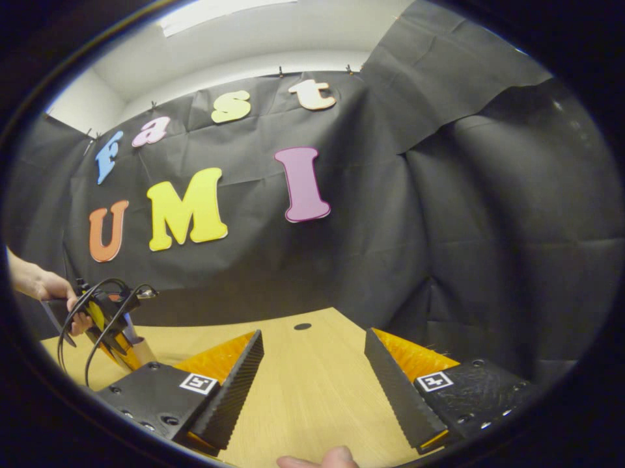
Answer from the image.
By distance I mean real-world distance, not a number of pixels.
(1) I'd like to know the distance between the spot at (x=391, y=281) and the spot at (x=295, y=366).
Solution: 19.2in
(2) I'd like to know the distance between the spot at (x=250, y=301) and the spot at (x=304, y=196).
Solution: 18.8in
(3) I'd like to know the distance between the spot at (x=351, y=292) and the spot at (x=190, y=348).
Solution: 23.3in
